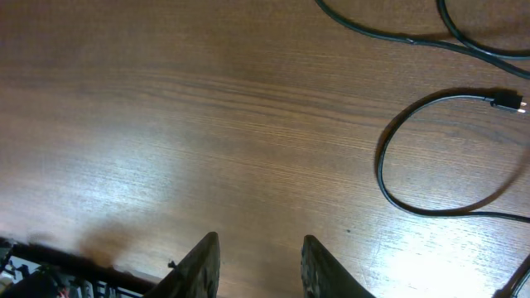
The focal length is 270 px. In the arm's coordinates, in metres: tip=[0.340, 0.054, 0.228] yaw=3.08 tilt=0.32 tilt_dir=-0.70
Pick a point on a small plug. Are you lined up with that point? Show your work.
Small plug: at (507, 100)
Going straight down, the gripper lands at: (315, 133)
Offset right in the picture ≈ 0.178 m
Offset up in the picture ≈ 0.042 m
Picture right, in the arm's axes = (cos(yaw), sin(yaw)) = (cos(3.08), sin(3.08)) = (-0.998, 0.062)
Picture up, in the arm's axes = (-sin(yaw), cos(yaw)) = (-0.062, -0.998)
Move = offset right * picture right + offset up * picture up = 0.178 * (-0.998, 0.062) + 0.042 * (-0.062, -0.998) = (-0.180, -0.031) m
Target = tip + move = (0.340, 0.054) + (-0.180, -0.031) = (0.160, 0.023) m
Length of the move = sqrt((-0.180)^2 + (-0.031)^2) = 0.183 m
Lined up (within 0.02 m)? 0.183 >= 0.02, so no
